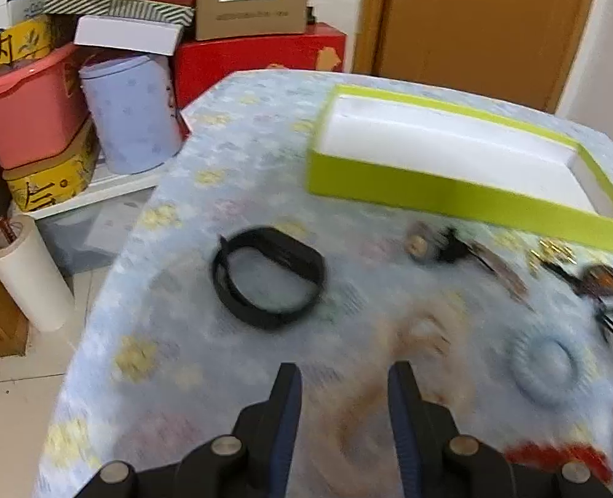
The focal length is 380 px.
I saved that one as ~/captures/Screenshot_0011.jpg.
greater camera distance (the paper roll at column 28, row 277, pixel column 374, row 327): The paper roll at column 28, row 277
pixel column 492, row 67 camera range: 105.5 centimetres
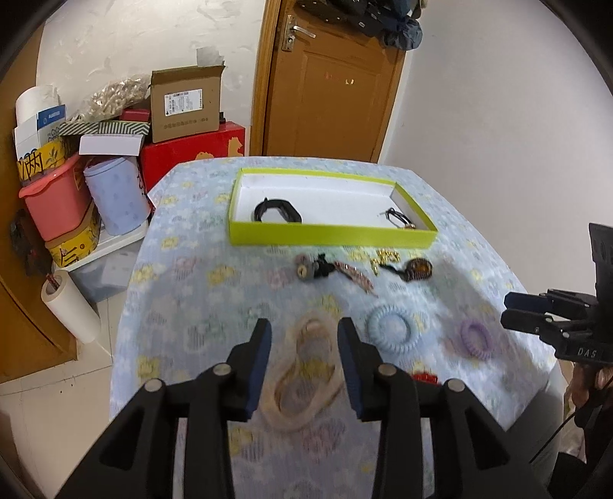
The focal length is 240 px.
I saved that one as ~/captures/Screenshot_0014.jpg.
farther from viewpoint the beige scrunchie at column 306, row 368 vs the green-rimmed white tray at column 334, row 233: The green-rimmed white tray
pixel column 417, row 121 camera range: 114.8 centimetres
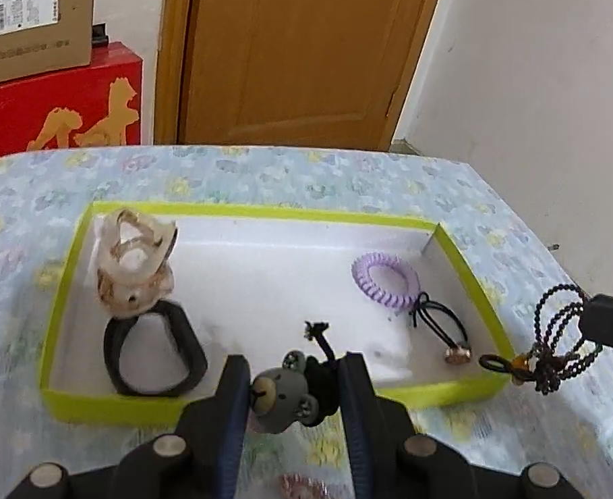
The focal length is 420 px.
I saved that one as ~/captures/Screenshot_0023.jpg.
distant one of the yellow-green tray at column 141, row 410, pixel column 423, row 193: Pixel column 423, row 193
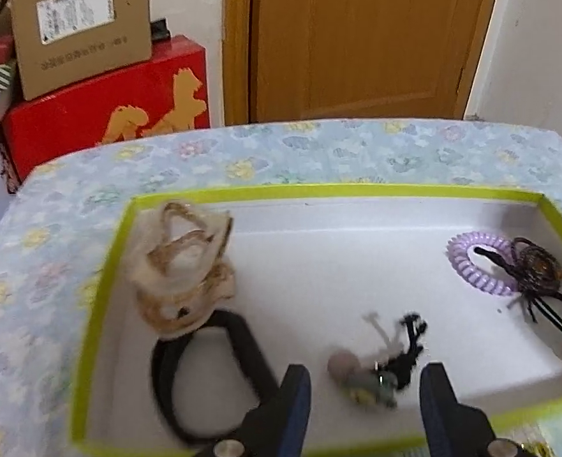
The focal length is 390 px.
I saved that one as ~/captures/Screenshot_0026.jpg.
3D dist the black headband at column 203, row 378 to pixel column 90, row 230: 15.0 centimetres
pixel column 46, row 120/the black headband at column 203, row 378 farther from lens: Pixel column 46, row 120
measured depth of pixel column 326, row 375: 17.2 centimetres
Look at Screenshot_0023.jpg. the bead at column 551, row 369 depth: 17.2 centimetres
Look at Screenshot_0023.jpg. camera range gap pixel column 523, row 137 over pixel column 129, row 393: 96.4 centimetres
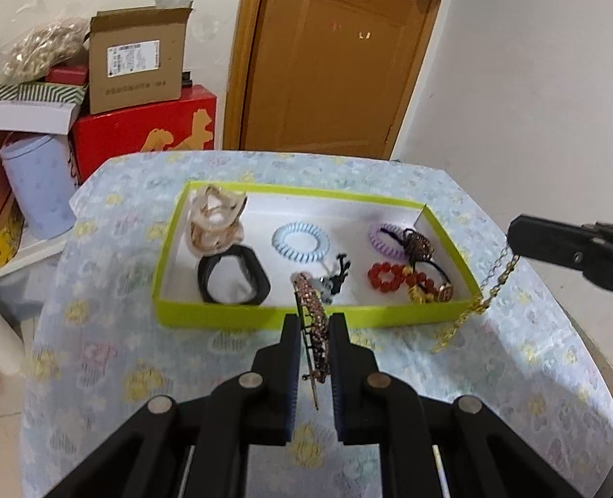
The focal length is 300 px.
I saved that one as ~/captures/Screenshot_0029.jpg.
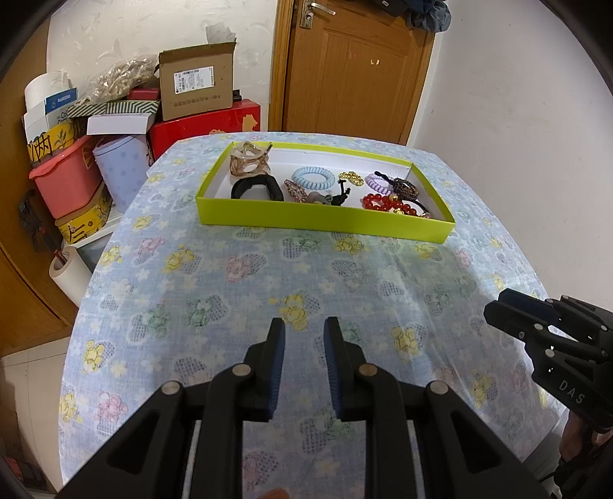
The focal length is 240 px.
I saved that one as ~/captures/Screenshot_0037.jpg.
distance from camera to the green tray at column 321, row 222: 22.4 centimetres
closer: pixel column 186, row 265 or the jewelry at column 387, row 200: Pixel column 186, row 265
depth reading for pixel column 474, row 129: 85.2 centimetres
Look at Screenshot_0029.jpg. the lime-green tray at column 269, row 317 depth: 20.3 centimetres
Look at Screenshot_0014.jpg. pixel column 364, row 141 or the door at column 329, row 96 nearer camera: The door at column 329, row 96
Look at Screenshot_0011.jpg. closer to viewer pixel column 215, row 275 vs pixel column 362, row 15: Pixel column 215, row 275
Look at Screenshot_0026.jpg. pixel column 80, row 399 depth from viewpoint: 13.6 centimetres
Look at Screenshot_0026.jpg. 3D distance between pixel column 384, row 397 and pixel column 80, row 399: 12.9 centimetres
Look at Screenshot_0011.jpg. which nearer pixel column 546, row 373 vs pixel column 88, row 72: Pixel column 546, row 373
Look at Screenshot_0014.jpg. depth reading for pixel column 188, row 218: 28.8 centimetres
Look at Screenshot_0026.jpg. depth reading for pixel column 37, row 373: 17.4 centimetres
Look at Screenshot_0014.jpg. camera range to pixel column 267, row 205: 30.0 centimetres
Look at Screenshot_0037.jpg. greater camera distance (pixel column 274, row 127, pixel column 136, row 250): Pixel column 274, row 127
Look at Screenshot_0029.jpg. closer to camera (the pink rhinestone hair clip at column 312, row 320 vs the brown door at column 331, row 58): The pink rhinestone hair clip
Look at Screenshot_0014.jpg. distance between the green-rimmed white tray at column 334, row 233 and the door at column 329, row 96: 104.5 centimetres
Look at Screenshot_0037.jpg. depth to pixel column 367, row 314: 17.6 centimetres
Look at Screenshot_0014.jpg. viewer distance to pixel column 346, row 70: 86.8 centimetres
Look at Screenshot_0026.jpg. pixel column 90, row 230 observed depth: 25.9 centimetres
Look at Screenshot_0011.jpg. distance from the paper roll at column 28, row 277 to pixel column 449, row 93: 83.4 centimetres
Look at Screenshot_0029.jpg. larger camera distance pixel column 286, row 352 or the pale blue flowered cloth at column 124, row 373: The pale blue flowered cloth at column 124, row 373
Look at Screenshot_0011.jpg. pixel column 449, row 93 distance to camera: 46.0 centimetres
